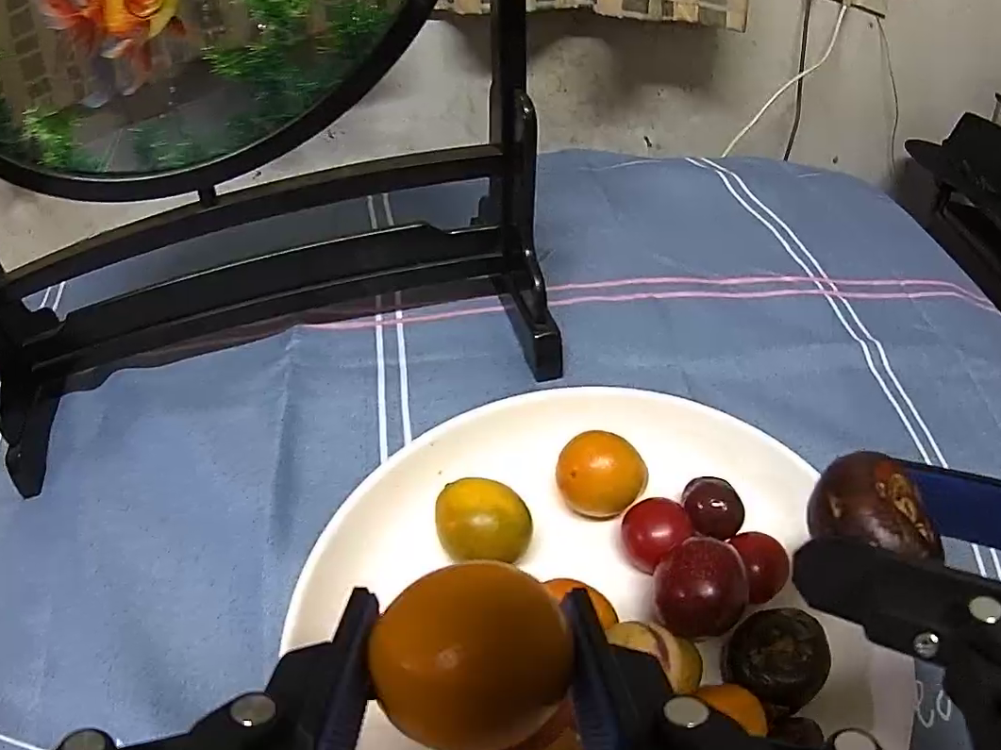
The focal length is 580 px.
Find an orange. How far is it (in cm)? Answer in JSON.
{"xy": [468, 658], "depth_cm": 9.0}
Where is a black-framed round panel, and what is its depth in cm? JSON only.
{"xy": [166, 16], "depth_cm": 18.8}
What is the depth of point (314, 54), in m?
0.227
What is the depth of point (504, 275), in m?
0.350
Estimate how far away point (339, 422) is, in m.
0.310
